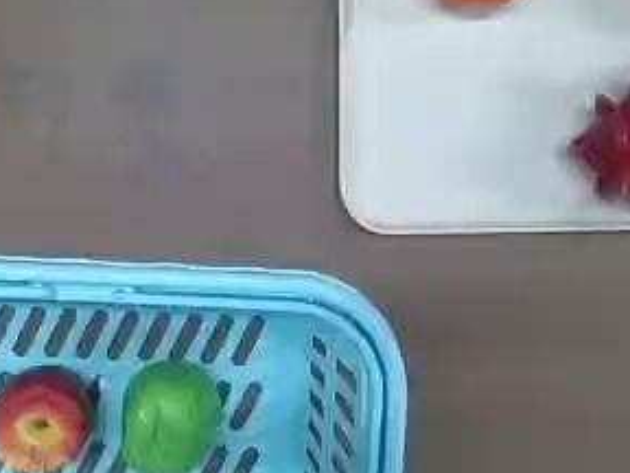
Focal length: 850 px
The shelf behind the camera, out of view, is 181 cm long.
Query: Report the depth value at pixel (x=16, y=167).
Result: Approx. 0.563m.
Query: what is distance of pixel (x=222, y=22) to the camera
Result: Approx. 0.571m.
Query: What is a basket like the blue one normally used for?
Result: It is normally used for holding and carrying things such as fruit.
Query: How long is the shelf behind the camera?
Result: The shelf behind the camera is 181 cm long.
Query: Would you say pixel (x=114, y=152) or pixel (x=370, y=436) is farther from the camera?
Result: Pixel (x=114, y=152).
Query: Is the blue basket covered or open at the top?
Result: The blue basket is open at the top.
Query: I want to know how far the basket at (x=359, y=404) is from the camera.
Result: Approx. 0.443m.
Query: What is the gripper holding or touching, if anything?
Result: Nothing that can be seen
